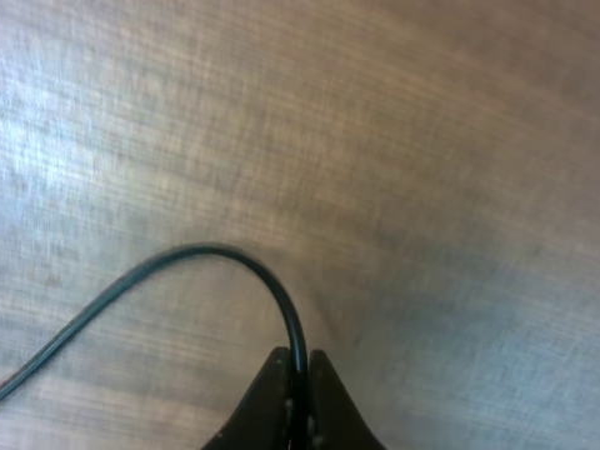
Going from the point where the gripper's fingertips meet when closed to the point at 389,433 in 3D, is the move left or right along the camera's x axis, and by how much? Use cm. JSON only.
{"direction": "right", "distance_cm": 3.2}

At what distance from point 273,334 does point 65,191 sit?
0.08m

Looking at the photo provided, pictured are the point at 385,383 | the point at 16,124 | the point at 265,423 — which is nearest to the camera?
the point at 265,423

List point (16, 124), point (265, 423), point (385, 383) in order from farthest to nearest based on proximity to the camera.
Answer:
point (385, 383) > point (16, 124) > point (265, 423)

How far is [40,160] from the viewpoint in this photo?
121mm

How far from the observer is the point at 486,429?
0.15 metres

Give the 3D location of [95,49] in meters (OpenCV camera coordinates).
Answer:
(-0.062, -0.054, 0.123)

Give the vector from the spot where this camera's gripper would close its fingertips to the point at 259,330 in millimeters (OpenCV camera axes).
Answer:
(-13, 1, 39)

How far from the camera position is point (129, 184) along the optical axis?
0.13 meters

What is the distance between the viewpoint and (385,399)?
14.3cm

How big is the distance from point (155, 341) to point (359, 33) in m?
0.12

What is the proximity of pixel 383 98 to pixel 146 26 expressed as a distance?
0.261 ft

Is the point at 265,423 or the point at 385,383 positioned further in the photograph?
the point at 385,383

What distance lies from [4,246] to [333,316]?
0.341 feet

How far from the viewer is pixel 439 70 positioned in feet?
0.47

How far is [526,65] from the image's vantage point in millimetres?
149

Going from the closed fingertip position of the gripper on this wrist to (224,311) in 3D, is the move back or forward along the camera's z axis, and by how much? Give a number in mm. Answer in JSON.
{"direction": "forward", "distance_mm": 37}

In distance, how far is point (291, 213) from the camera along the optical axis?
13.5 cm

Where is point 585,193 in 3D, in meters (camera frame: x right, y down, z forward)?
(0.111, -0.012, 0.155)

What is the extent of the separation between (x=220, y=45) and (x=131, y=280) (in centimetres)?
7.9

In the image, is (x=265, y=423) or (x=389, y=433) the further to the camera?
(x=389, y=433)

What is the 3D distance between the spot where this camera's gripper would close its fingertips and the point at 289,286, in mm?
43

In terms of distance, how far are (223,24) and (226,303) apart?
0.09 metres

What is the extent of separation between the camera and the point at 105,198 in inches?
4.91

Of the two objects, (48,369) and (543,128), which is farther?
(543,128)

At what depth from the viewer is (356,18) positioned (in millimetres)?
137

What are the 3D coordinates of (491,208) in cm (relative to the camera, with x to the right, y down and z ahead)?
(7.0, -0.6, 14.8)
